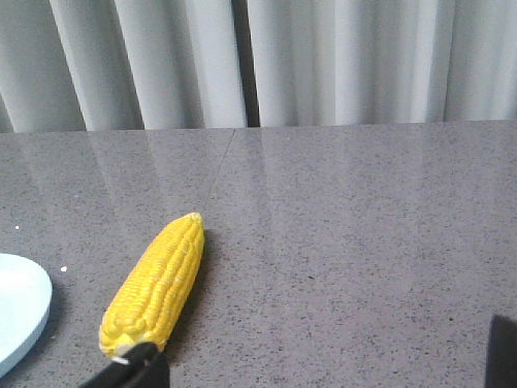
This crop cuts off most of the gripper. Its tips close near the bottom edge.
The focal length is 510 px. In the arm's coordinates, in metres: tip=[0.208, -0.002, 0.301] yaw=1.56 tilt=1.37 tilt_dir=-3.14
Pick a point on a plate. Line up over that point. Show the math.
Plate: at (22, 284)
Spot straight below the gripper: below the picture
Error right in the picture ≈ -0.277 m
Error up in the picture ≈ 0.271 m
Picture right, in the arm's axes = (cos(yaw), sin(yaw)) = (cos(1.56), sin(1.56)) = (0.011, 1.000)
Picture up, in the arm's axes = (-sin(yaw), cos(yaw)) = (-1.000, 0.011)
Move = error right · picture right + error up · picture up = -0.277 · (0.011, 1.000) + 0.271 · (-1.000, 0.011) = (-0.274, -0.274) m
New position = tip + move = (0.208, -0.002) + (-0.274, -0.274) = (-0.066, -0.276) m
Length of the move = √((-0.274)² + (-0.274)²) = 0.387 m
Already lined up (within 0.02 m)? 0.387 ≥ 0.02, so no
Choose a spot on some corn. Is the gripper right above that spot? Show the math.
Corn: at (146, 306)
Spot straight below the gripper: below the picture
Error right in the picture ≈ -0.138 m
Error up in the picture ≈ 0.196 m
Picture right, in the arm's axes = (cos(yaw), sin(yaw)) = (cos(1.56), sin(1.56)) = (0.011, 1.000)
Picture up, in the arm's axes = (-sin(yaw), cos(yaw)) = (-1.000, 0.011)
Move = error right · picture right + error up · picture up = -0.138 · (0.011, 1.000) + 0.196 · (-1.000, 0.011) = (-0.198, -0.136) m
New position = tip + move = (0.208, -0.002) + (-0.198, -0.136) = (0.010, -0.138) m
Length of the move = √((-0.198)² + (-0.136)²) = 0.240 m
Lined up (within 0.02 m)? 0.240 ≥ 0.02, so no
